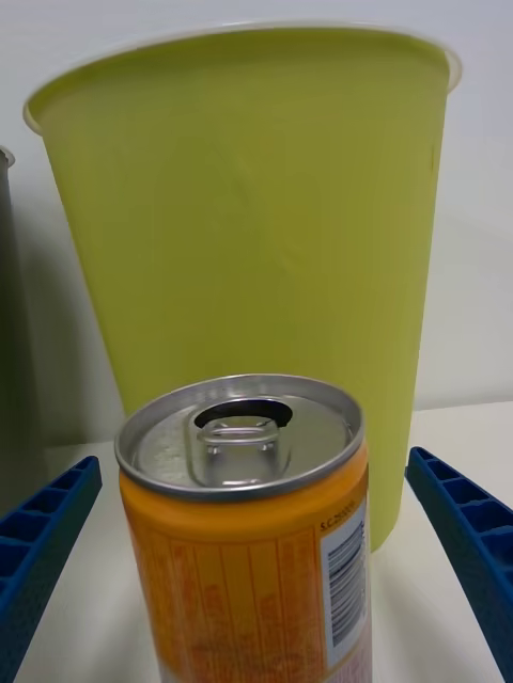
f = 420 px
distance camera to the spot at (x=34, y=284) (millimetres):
343
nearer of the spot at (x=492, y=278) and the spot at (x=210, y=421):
spot at (x=210, y=421)
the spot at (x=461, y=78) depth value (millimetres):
298
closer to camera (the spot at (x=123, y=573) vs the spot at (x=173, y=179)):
spot at (x=173, y=179)
